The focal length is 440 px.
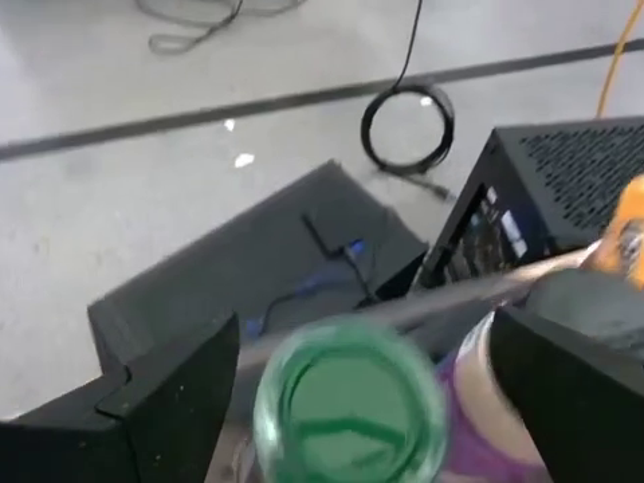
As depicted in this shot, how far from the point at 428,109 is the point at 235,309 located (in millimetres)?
1241

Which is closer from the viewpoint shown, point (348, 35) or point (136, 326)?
point (136, 326)

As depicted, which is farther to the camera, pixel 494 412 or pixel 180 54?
pixel 180 54

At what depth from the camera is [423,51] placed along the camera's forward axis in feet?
5.84

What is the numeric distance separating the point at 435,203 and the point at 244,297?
892 mm

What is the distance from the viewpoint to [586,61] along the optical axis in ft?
5.92

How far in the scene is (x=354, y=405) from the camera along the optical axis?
0.310ft

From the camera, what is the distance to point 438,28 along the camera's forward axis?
1867 mm

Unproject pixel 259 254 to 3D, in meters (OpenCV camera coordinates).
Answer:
(-0.095, 0.020, 0.663)

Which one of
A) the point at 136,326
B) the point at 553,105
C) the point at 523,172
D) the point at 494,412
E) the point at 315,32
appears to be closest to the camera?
the point at 494,412

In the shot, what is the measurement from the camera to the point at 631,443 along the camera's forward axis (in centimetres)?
6.4

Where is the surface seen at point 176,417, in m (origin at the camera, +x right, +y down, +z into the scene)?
(-0.024, 0.029, 0.072)

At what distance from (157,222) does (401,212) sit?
28.68 inches

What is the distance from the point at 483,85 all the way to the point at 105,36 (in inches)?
59.20

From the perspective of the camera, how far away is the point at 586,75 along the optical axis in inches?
69.07

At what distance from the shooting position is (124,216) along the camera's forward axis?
1276 mm

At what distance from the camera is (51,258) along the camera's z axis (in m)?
1.19

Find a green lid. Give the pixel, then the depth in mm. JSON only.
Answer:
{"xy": [348, 401], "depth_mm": 95}
